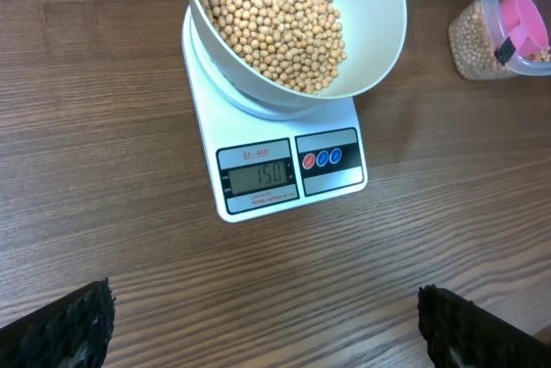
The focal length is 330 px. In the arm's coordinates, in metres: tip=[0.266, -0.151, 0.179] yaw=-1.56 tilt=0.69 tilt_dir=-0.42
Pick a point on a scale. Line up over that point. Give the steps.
Scale: pixel (286, 152)
Going straight down, the gripper lands at: (196, 260)
Gap right in the image ≈ 0.071 m
Gap up in the image ≈ 0.093 m
Image right, in the arm's axes = (cos(yaw), sin(yaw)) = (cos(-1.56), sin(-1.56)) = (0.011, -1.000)
Image up, in the arm's axes = (-sin(yaw), cos(yaw)) = (1.000, 0.011)
Move = gap right × image right + gap up × image up = 0.071 × (0.011, -1.000) + 0.093 × (1.000, 0.011) = (0.094, -0.070) m
Target = tip + move = (0.266, -0.151) + (0.094, -0.070) = (0.360, -0.221) m
Length of the move = √(0.094² + (-0.070)²) = 0.117 m
Lined up before moving (within 0.02 m)? 0.117 ≥ 0.02, so no
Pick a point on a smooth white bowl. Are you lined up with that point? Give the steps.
Smooth white bowl: pixel (373, 18)
Going straight down, the gripper lands at: (196, 260)
Gap right in the image ≈ 0.126 m
Gap up in the image ≈ 0.201 m
Image right, in the arm's axes = (cos(yaw), sin(yaw)) = (cos(-1.56), sin(-1.56)) = (0.011, -1.000)
Image up, in the arm's axes = (-sin(yaw), cos(yaw)) = (1.000, 0.011)
Move = gap right × image right + gap up × image up = 0.126 × (0.011, -1.000) + 0.201 × (1.000, 0.011) = (0.202, -0.124) m
Target = tip + move = (0.266, -0.151) + (0.202, -0.124) = (0.468, -0.275) m
Length of the move = √(0.202² + (-0.124)²) = 0.237 m
Lined up (within 0.02 m)? 0.237 ≥ 0.02, so no
